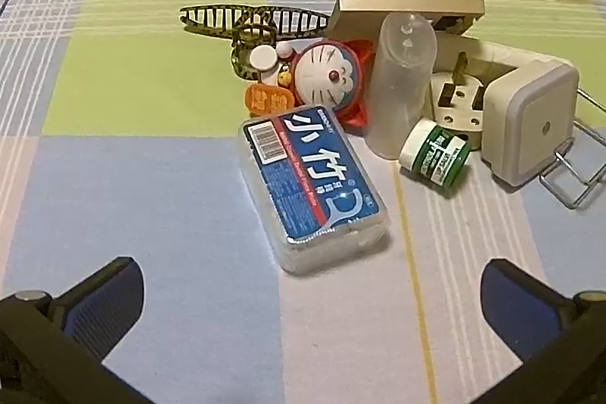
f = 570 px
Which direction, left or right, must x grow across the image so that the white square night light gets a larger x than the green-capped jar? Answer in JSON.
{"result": "right"}

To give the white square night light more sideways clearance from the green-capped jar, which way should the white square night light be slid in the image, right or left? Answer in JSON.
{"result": "right"}

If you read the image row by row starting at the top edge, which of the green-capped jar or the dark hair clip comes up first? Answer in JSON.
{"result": "the dark hair clip"}

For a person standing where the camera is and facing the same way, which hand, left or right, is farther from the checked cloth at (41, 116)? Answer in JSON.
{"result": "right"}

